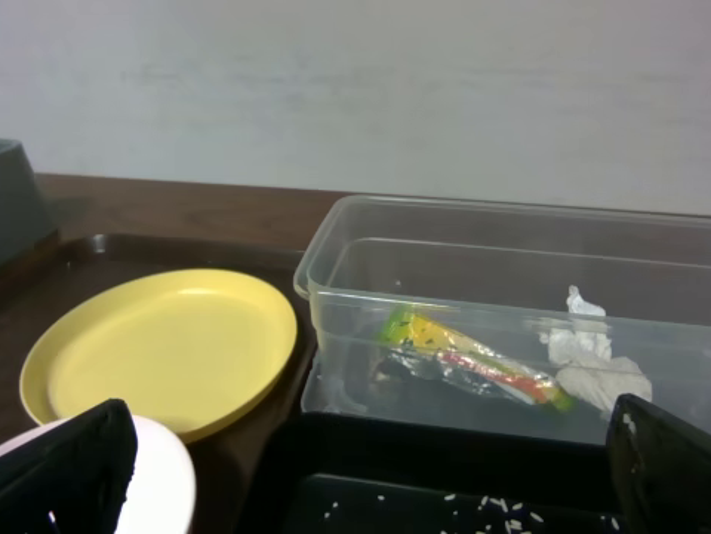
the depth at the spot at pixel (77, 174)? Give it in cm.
69.7 cm
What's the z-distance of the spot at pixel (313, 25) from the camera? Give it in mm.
534 mm
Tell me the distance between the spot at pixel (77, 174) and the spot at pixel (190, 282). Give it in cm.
40.8 cm
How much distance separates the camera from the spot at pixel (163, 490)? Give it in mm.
225 mm
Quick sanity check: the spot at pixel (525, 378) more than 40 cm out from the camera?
No
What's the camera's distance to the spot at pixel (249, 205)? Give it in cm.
59.6 cm
